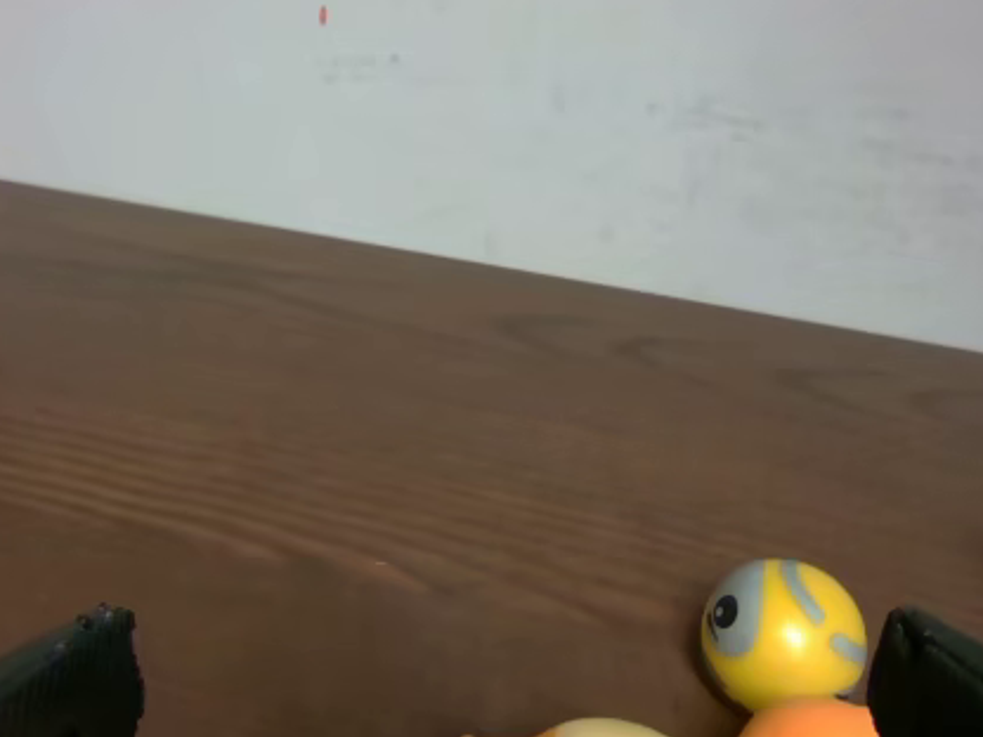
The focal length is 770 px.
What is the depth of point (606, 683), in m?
0.297
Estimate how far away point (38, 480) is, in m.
0.351
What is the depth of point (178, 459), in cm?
37.7
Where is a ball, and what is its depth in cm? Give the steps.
Location: (780, 624)
Edges: (703, 644), (862, 617)
Span in pixels = √((862 − 703)² + (644 − 617)²) = 161 px
True span ≈ 5.6 cm
Distance = focal length × true span / span in pixels = 770 × 5.6 / 161 = 26.8 cm
